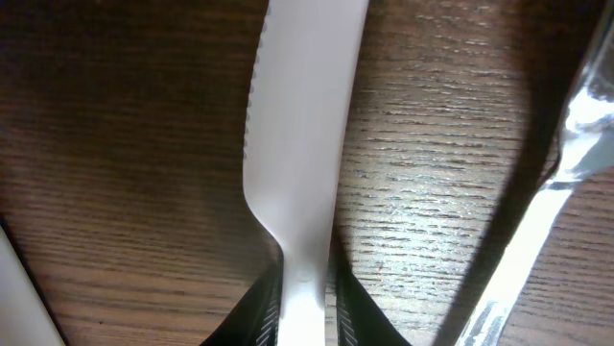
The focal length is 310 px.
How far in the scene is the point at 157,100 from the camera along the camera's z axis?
71 millimetres

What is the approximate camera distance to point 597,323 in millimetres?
101

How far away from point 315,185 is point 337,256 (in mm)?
27

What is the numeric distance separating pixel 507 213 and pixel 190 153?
0.276ft

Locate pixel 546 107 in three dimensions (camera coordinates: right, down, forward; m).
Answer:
(0.053, -0.014, 0.068)

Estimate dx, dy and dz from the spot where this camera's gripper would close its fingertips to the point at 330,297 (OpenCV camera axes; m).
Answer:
(0.009, 0.006, 0.006)

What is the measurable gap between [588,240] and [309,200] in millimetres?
78

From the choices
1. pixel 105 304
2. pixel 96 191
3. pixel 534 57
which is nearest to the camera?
pixel 534 57

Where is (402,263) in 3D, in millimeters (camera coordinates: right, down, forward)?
(29, 27, 92)

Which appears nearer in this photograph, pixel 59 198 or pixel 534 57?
pixel 534 57

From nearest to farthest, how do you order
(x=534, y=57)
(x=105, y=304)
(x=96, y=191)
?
(x=534, y=57) → (x=96, y=191) → (x=105, y=304)

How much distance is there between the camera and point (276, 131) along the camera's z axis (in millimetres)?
72

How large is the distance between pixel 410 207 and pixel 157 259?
7.7 cm

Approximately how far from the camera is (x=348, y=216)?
85 mm

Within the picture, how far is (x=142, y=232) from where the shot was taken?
9.1cm

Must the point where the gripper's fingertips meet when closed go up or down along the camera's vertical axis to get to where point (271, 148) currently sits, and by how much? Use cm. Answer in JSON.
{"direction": "up", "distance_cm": 4.0}

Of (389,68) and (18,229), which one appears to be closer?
(389,68)

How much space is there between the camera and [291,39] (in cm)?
6.3

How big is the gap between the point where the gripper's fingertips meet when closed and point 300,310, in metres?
0.009

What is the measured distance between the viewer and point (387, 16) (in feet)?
0.200

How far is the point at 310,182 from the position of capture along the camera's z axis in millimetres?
78

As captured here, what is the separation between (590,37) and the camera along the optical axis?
0.200 feet

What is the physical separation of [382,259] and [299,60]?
0.201ft

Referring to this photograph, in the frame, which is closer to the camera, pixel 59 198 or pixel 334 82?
pixel 334 82

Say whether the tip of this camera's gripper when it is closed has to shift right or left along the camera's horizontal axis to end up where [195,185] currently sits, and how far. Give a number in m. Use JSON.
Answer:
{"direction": "left", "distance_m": 0.029}

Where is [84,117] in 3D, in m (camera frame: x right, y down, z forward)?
(-0.053, -0.013, 0.074)
